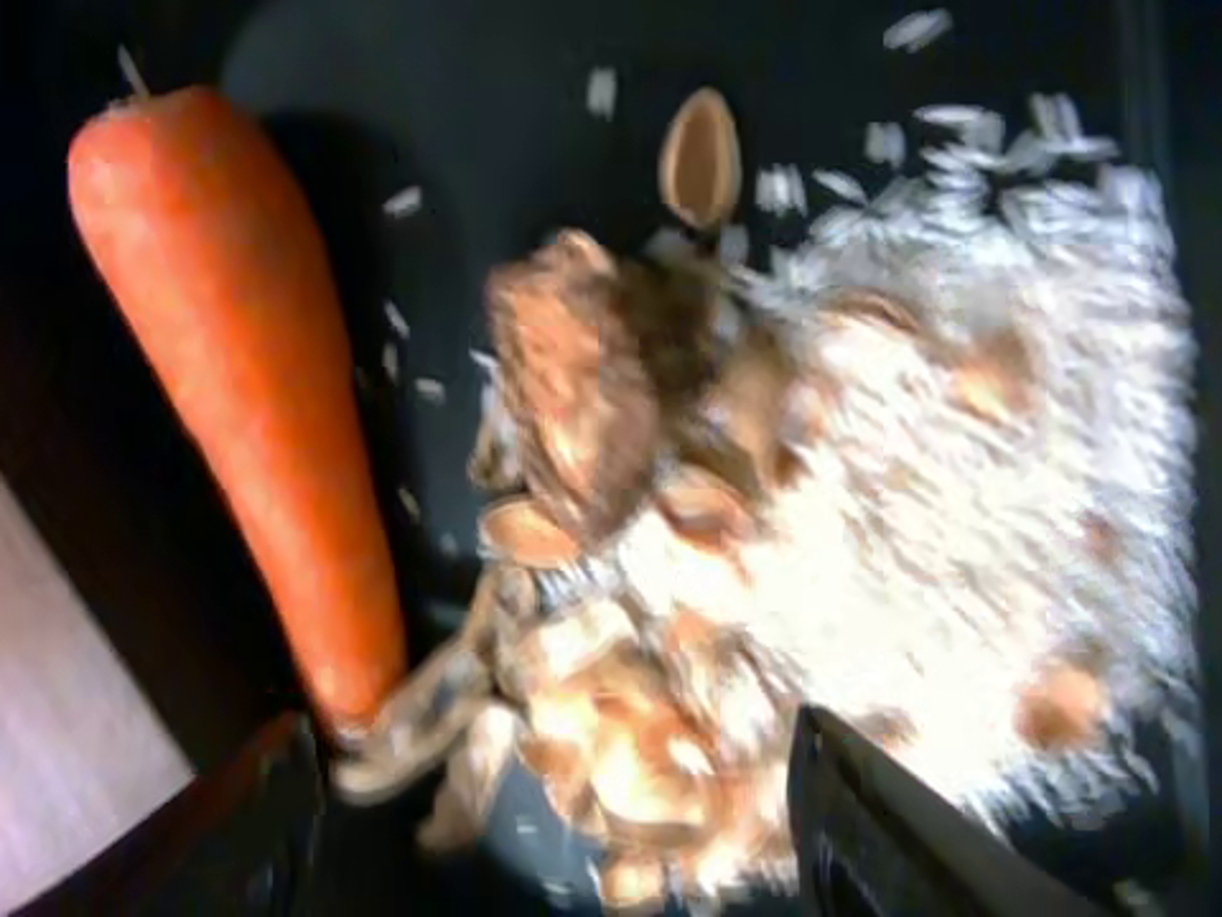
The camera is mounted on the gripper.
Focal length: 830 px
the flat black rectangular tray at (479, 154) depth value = 13.7 centimeters.
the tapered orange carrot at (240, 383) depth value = 12.8 centimeters.
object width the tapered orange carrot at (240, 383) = 2.9 centimeters.
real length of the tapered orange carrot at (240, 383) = 10.2 centimeters.
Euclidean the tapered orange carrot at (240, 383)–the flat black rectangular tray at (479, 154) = 5.4 centimeters.
